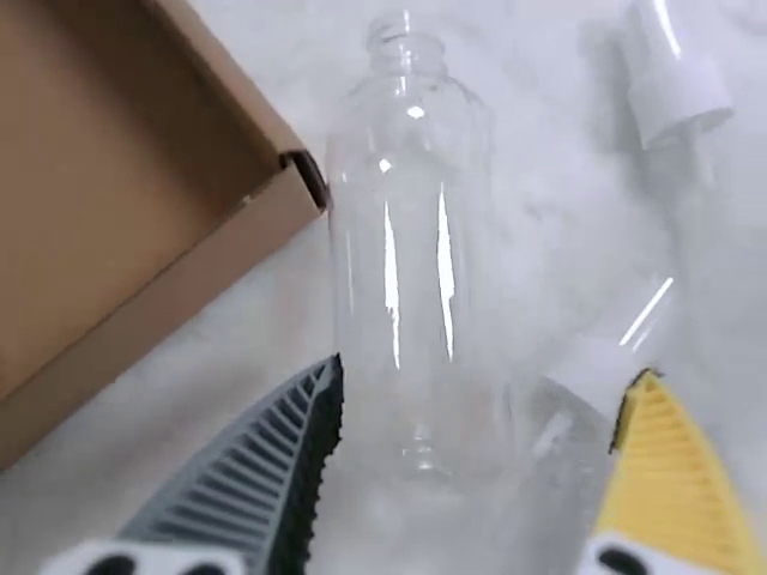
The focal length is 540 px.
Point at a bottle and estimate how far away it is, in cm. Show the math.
Location: (424, 410)
Edge pixels: (333, 252), (481, 242)
Size in the image = sqrt((481 - 333)^2 + (252 - 242)^2) = 148 px
Actual size ≈ 4.6 cm
Distance = focal length * actual size / size in the image = 540 * 4.6 / 148 = 16.8 cm
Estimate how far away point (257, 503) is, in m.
0.09
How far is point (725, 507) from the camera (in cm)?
8.4
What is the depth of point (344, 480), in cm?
15.9
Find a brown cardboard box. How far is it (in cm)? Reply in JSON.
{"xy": [152, 174], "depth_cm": 16.6}
